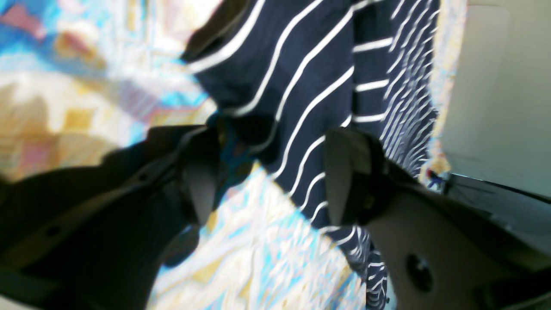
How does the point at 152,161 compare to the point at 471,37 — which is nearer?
the point at 152,161

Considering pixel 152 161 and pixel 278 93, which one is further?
pixel 278 93

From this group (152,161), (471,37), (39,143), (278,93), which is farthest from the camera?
(471,37)

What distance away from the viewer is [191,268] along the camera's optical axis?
120 millimetres

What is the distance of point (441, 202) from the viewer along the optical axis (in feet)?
0.20

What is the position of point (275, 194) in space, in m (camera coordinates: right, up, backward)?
(-0.003, -0.026, -0.162)

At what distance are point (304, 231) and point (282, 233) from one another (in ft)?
0.12

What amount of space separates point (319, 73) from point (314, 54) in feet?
0.04

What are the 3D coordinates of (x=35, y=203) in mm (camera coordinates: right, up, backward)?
(-74, -14, -69)

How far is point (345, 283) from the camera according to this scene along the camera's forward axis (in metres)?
0.35

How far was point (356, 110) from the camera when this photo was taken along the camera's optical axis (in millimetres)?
187

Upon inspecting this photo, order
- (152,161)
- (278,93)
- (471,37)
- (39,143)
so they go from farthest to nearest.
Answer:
(471,37), (278,93), (152,161), (39,143)

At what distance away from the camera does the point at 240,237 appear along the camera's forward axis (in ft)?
0.47

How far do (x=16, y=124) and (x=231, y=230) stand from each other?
100 millimetres

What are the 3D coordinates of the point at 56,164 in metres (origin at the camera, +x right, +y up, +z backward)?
(-0.069, -0.002, -0.071)

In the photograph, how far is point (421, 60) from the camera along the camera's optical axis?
0.40 m

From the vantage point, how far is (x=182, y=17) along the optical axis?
0.09 metres

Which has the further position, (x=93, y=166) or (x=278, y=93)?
(x=278, y=93)

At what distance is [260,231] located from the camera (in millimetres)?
158

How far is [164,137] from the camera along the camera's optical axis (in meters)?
0.09

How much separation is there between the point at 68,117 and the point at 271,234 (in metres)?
0.13

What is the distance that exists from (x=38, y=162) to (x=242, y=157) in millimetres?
80
